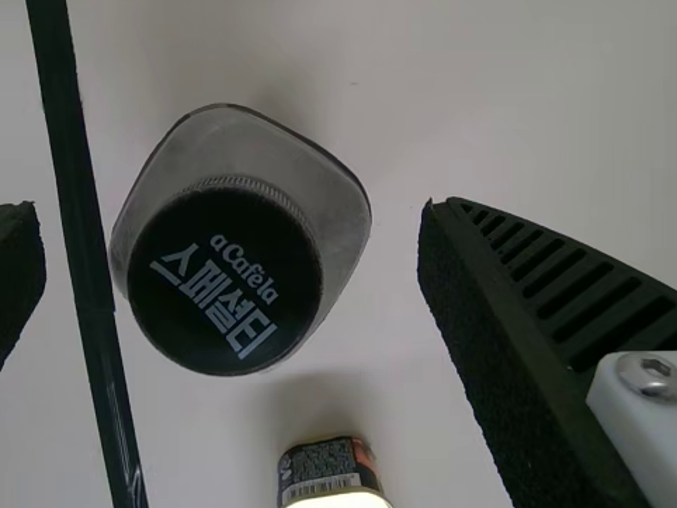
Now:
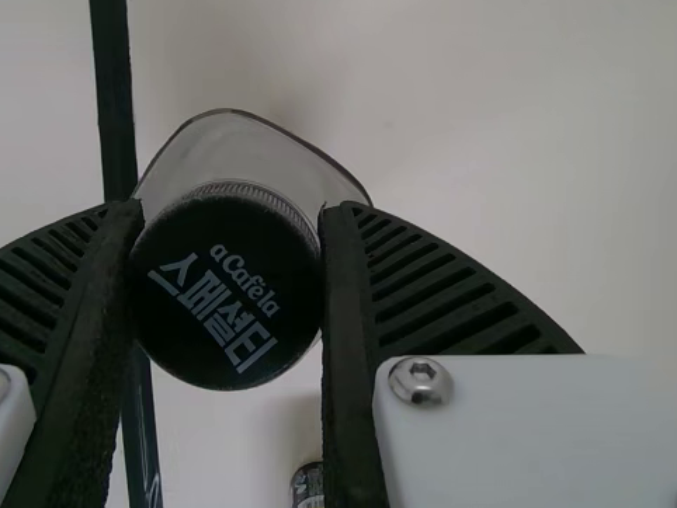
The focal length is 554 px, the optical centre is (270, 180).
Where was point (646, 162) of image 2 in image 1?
[633, 107]
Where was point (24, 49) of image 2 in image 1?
out of view
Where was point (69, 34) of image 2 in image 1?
[4, 14]
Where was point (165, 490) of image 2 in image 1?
[147, 482]
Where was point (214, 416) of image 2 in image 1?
[192, 405]
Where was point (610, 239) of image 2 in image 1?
[597, 192]
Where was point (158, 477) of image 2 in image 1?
[139, 470]
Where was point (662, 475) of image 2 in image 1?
out of view
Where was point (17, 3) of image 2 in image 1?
out of view
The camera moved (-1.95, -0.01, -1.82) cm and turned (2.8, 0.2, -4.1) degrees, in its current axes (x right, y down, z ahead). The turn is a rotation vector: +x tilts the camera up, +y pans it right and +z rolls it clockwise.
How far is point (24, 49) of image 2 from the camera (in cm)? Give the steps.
Match in image 1: out of view, so can't triangulate
Depth ≈ 29.0 cm
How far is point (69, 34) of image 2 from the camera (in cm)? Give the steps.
Match in image 1: (4, 14)
Lens distortion: small
Corrected for the turn = (4, 14) rotated by (-2.8, -0.2, 4.1) degrees = (17, 25)
Parallax in x = 17 − 69 = -52 px
Pixels from centre = 17 − 270 = -253 px
Depth = (focal length × move right − pixels from centre × move ahead) ÷ parallax = (554 × (-1.95) − (-253) × (-1.82)) ÷ (-52) = (-1080.3 − 460.46) ÷ (-52) = -1540.76 ÷ (-52) = 29.6 cm
